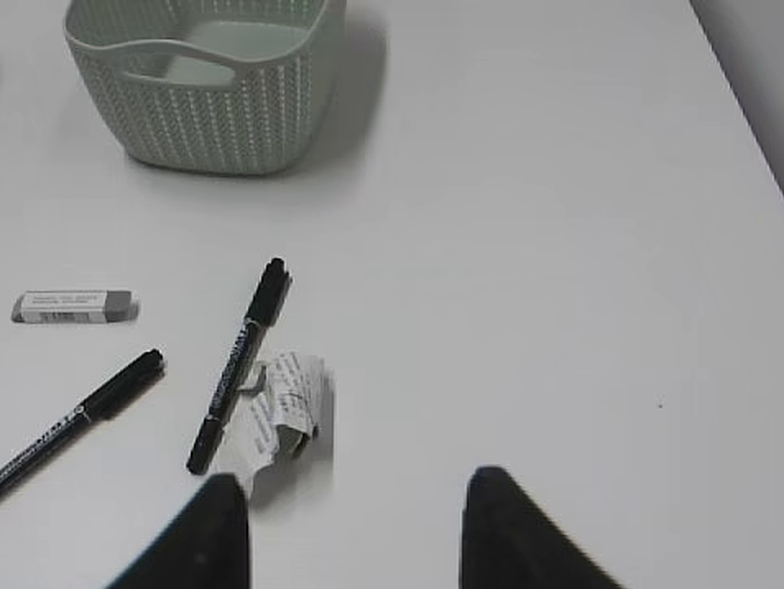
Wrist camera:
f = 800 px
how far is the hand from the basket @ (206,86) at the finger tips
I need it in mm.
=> 381
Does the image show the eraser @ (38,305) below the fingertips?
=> no
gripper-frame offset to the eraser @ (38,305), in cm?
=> left by 16.7, then down by 7.8, then forward by 31.4
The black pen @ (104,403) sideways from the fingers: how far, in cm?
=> left by 12.1
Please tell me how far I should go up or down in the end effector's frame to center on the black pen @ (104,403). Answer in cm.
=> down by 10.9
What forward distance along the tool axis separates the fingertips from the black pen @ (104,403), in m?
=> 0.258
